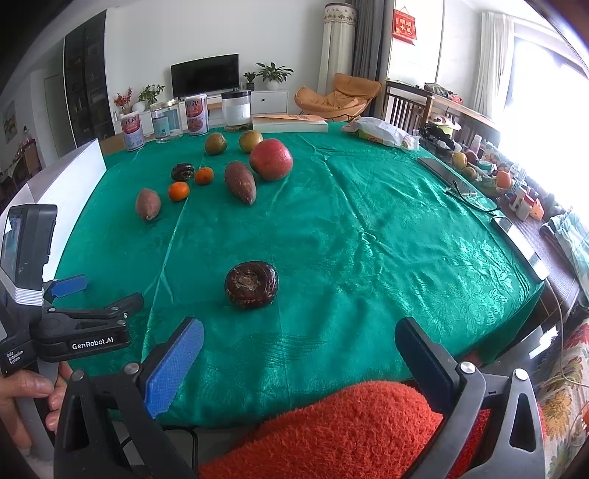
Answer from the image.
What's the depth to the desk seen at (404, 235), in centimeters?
about 26.9 cm
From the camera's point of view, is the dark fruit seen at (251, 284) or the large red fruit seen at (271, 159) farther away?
the large red fruit
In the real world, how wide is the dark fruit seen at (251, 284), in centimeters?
about 4.5 cm
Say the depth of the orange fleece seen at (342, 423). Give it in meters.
about 0.100 m
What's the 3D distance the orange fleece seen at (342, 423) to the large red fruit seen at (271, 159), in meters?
about 0.317 m
